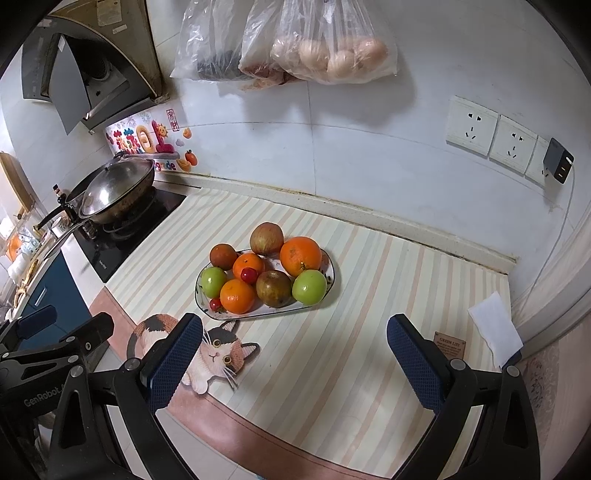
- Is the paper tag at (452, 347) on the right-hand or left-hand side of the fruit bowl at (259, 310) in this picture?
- Right.
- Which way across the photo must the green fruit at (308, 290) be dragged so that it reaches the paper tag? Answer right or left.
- Right.
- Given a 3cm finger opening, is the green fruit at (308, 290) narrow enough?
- No.
